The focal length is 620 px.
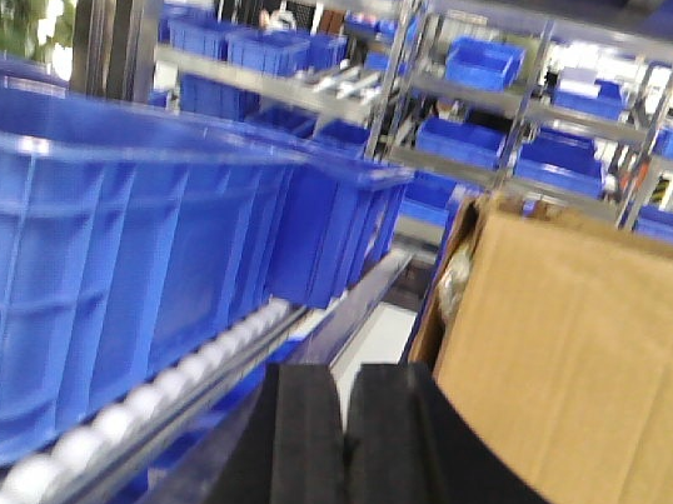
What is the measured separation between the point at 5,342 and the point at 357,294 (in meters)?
0.485

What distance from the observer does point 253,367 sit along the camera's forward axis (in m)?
0.614

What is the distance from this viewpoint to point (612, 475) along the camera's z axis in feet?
1.112

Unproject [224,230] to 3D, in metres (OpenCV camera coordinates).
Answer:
(-0.093, -0.018, 0.518)

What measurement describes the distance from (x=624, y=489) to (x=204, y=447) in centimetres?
23.0

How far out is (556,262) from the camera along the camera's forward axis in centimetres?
34.0

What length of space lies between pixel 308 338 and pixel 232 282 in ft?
0.280

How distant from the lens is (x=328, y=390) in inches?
4.11

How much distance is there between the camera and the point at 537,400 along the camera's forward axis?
34.7 cm

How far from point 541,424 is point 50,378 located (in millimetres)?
267

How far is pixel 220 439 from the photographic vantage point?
0.368 meters

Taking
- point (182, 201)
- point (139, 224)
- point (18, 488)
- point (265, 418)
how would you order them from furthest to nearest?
point (182, 201) → point (139, 224) → point (18, 488) → point (265, 418)

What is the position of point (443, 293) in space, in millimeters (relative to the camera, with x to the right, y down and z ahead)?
(63, 24, 367)

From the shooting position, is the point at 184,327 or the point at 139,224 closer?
the point at 139,224

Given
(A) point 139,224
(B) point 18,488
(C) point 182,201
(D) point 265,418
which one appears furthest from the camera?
(C) point 182,201

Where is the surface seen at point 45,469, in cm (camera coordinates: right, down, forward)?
(-15.5, 11.6, 34.1)

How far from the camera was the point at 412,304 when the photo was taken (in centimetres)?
111.2

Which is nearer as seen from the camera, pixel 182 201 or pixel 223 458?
pixel 223 458

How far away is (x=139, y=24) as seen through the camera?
0.912 meters

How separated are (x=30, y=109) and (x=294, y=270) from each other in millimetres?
332

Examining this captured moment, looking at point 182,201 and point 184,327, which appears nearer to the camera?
point 182,201

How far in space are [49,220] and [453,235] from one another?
0.218 meters

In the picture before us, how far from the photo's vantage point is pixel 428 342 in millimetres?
387
